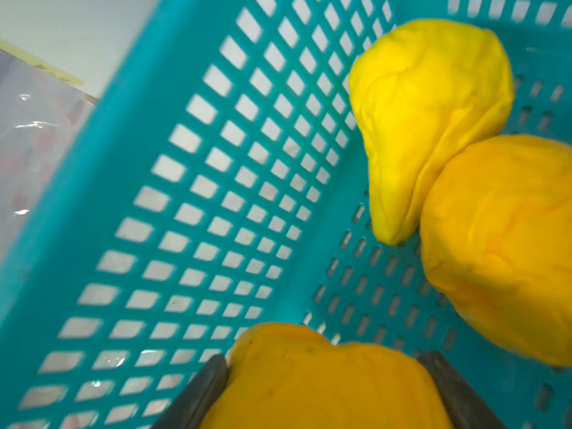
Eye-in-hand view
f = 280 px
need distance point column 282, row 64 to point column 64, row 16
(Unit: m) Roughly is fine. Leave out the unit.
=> 0.17
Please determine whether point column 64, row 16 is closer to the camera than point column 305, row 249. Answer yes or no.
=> no
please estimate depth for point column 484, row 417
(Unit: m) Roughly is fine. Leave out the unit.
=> 0.06
